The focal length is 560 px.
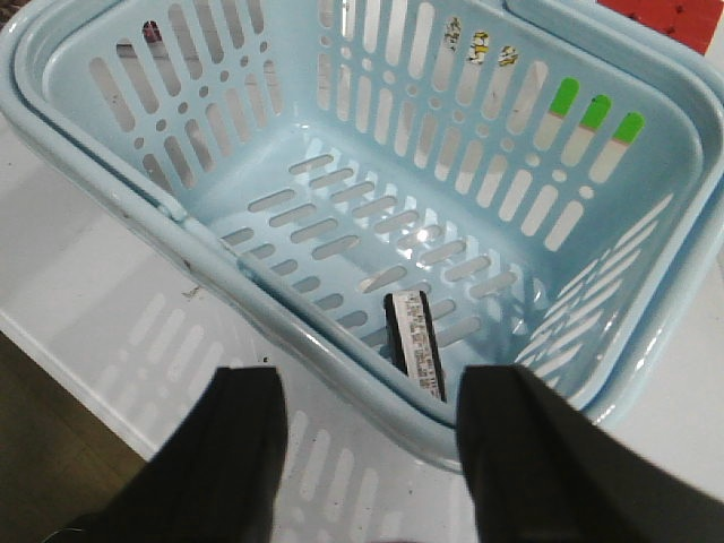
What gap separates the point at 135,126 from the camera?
0.339m

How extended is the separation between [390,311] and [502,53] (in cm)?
16.2

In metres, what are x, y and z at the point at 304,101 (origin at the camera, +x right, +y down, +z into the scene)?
(-0.043, -0.128, 0.453)

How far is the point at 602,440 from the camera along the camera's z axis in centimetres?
8.3

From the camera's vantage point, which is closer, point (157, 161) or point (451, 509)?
point (451, 509)

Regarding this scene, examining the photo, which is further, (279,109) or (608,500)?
(279,109)

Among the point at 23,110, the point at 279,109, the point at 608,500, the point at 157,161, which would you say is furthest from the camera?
the point at 279,109

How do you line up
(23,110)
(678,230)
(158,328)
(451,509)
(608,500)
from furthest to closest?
(158,328)
(451,509)
(23,110)
(678,230)
(608,500)

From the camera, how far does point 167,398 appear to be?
0.372 m

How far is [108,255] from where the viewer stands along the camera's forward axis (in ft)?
1.379

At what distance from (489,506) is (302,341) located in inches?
4.76

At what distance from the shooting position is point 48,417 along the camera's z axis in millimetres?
1182

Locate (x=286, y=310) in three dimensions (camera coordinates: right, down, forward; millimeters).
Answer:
(-26, 19, 204)

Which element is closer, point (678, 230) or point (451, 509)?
point (678, 230)

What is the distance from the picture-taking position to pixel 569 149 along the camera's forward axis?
33.0 centimetres

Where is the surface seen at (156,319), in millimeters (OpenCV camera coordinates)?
(-143, 44, 398)

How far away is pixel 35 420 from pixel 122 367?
38.84 inches

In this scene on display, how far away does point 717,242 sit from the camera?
0.221 metres

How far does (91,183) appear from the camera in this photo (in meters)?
0.235

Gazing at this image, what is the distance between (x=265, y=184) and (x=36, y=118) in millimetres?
206

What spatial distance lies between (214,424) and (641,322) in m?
0.168

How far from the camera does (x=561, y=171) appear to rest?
344 millimetres

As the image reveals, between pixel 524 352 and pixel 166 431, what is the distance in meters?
0.237
